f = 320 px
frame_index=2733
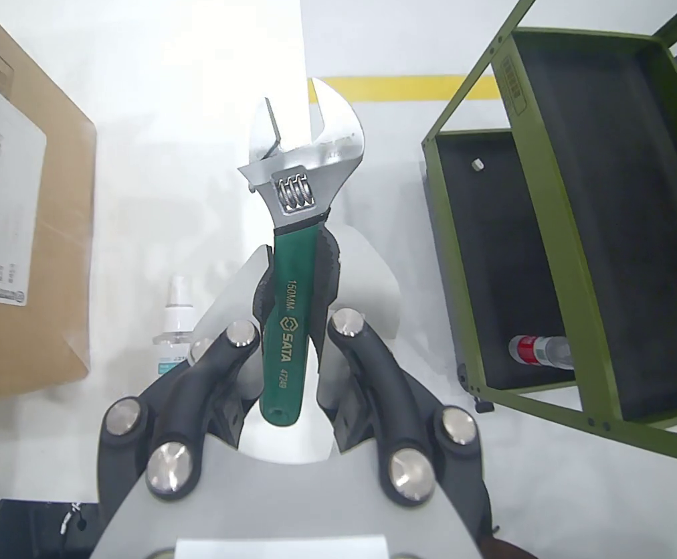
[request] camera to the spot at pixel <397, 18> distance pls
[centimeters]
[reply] 112.1 centimetres.
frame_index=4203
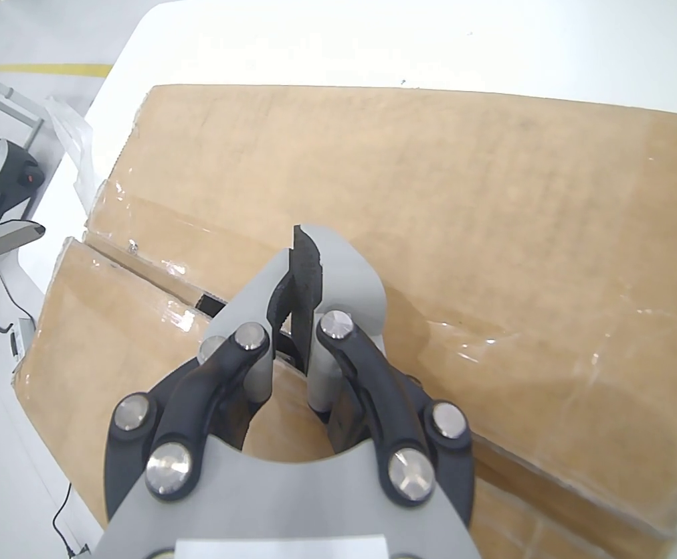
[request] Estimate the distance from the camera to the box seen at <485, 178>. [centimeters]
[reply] 12.5 centimetres.
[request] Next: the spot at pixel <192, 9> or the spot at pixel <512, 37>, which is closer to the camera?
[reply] The spot at pixel <512, 37>.
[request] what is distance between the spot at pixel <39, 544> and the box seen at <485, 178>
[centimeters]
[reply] 192.0 centimetres.
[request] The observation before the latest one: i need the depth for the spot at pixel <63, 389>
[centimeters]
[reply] 24.1 centimetres.
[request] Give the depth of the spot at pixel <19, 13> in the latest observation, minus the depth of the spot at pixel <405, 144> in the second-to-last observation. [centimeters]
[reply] 166.5 centimetres.
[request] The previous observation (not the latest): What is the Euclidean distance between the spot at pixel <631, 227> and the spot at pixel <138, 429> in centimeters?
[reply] 73.9 centimetres.
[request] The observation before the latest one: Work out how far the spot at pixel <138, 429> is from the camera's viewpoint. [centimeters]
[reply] 6.5 centimetres.
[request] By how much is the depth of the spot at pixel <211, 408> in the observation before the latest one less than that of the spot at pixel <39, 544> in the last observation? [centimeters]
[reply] 103.8 centimetres.
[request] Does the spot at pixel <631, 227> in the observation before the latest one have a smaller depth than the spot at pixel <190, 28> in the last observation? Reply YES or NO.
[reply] NO.
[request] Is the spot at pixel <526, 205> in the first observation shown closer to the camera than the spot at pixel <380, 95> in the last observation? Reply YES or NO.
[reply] NO.
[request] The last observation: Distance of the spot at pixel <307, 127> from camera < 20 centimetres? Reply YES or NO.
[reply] YES.
